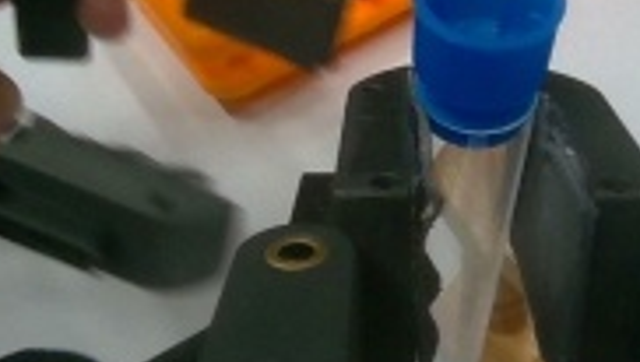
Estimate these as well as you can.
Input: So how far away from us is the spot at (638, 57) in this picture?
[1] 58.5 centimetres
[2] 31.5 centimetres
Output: 2
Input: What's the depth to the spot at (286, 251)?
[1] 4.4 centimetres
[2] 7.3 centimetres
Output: 2
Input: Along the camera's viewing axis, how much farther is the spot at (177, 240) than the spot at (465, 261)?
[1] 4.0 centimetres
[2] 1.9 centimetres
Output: 1
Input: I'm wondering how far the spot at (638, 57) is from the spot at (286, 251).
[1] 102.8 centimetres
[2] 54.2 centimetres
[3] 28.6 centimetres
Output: 3
